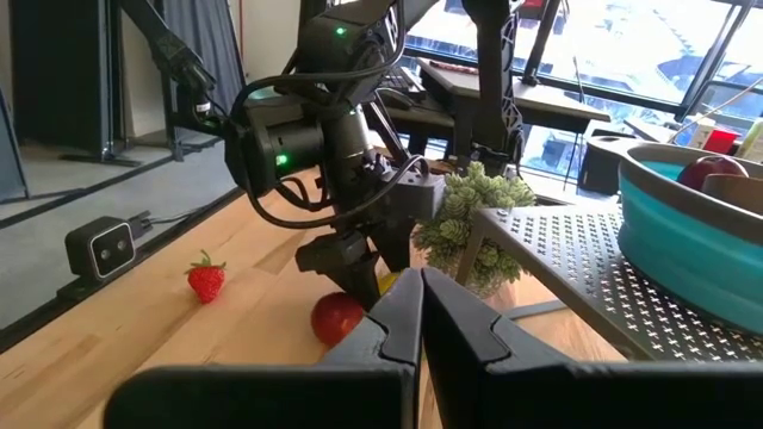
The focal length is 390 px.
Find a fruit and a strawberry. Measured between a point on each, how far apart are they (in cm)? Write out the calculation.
Fruit: pixel (337, 310), depth ≈ 33.7 cm
Strawberry: pixel (205, 274), depth ≈ 36.4 cm
Offset across the image ≈ 13.2 cm
Depth offset = 36.4 − 33.7 = 2.7 cm
Total distance = √(offset across the image² + depth offset²) = √(13.2² + 2.7²) = 13.5 cm
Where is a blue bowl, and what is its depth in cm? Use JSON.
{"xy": [689, 238], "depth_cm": 22.8}
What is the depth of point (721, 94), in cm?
300.2
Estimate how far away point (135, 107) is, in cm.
269.1
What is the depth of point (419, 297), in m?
0.084
